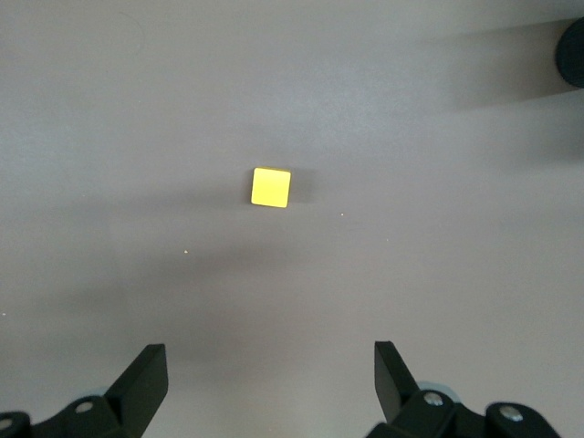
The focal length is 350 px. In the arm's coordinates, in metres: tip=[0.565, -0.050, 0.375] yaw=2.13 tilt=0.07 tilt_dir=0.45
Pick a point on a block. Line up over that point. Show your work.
Block: at (271, 186)
Spot straight below the gripper: (286, 213)
Offset right in the image ~ -0.018 m
Offset up in the image ~ 0.045 m
Image right, in the arm's axes = (cos(yaw), sin(yaw)) = (cos(2.13), sin(2.13)) = (-0.531, 0.848)
Image up, in the arm's axes = (-sin(yaw), cos(yaw)) = (-0.848, -0.531)
Move = offset right * image right + offset up * image up = -0.018 * (-0.531, 0.848) + 0.045 * (-0.848, -0.531) = (-0.029, -0.039) m
Goal = tip + move = (0.565, -0.050) + (-0.029, -0.039) = (0.536, -0.089) m
Distance to move = sqrt((-0.029)**2 + (-0.039)**2) = 0.049 m
Already lined up (within 0.02 m)? 0.049 >= 0.02, so no
